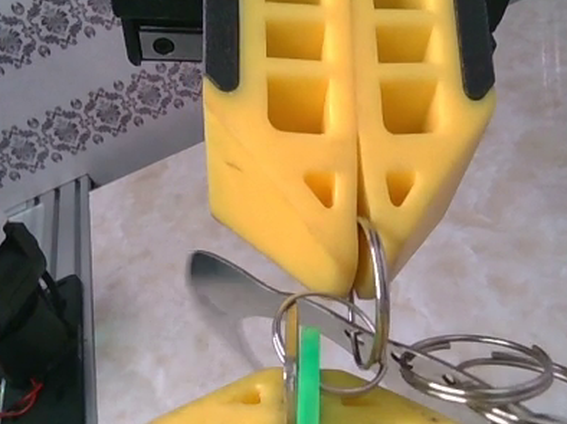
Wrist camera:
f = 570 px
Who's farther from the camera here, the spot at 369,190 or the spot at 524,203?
The spot at 524,203, by depth.
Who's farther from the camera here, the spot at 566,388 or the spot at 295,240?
The spot at 566,388, by depth.
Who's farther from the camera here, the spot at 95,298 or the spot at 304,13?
The spot at 95,298, by depth.
